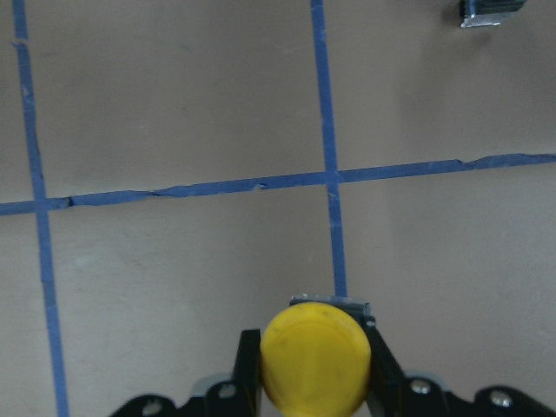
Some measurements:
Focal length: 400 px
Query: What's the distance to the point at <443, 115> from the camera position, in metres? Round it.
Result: 0.33
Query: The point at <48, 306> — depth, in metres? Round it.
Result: 0.33
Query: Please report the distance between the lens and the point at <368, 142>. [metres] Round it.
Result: 0.33
